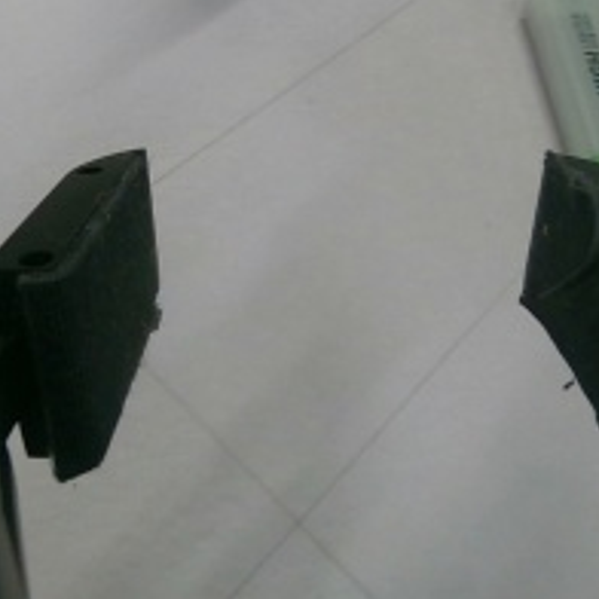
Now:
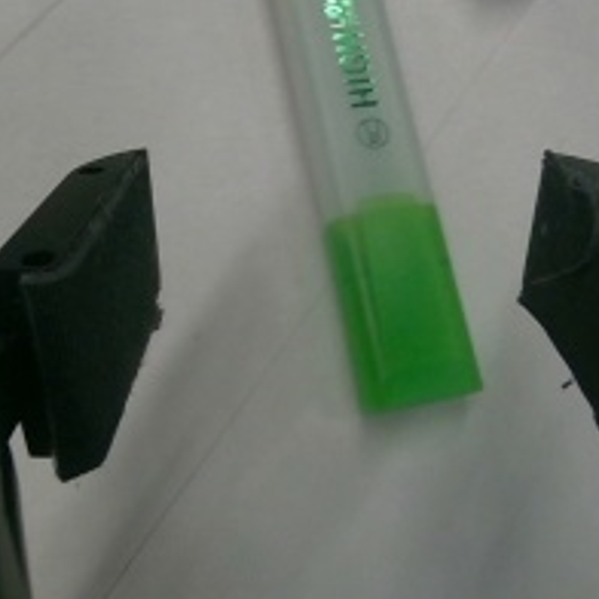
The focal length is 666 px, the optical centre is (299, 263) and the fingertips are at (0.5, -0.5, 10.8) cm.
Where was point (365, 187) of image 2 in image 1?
out of view
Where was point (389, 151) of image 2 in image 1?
out of view
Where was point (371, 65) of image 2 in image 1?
out of view
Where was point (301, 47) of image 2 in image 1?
[559, 59]
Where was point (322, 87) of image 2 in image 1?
[577, 82]
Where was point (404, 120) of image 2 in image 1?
out of view
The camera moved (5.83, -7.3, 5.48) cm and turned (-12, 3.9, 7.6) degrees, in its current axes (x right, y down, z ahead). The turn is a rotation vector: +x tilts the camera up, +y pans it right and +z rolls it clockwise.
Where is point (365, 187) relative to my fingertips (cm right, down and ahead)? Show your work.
Match in image 1: out of view, so can't triangulate
Depth ≈ 13.7 cm
Right of the camera = (x − centre x) × depth / focal length = (365 − 299) × 13.7 / 666 = 1.4 cm
Down from the camera = (y − centre y) × depth / focal length = (187 − 263) × 13.7 / 666 = -1.6 cm
Offset = (right, down, depth) − fingertips = (1.4, -1.6, 13.7) − (0.5, -0.5, 10.8) = (0.9, -1.1, 2.9) cm
Between the fingers? no
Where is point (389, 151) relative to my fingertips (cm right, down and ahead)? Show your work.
Match in image 1: out of view, so can't triangulate
Depth ≈ 14.0 cm
Right of the camera = (x − centre x) × depth / focal length = (389 − 299) × 14.0 / 666 = 1.9 cm
Down from the camera = (y − centre y) × depth / focal length = (151 − 263) × 14.0 / 666 = -2.4 cm
Offset = (right, down, depth) − fingertips = (1.9, -2.4, 14.0) − (0.5, -0.5, 10.8) = (1.4, -1.9, 3.2) cm
Between the fingers? no
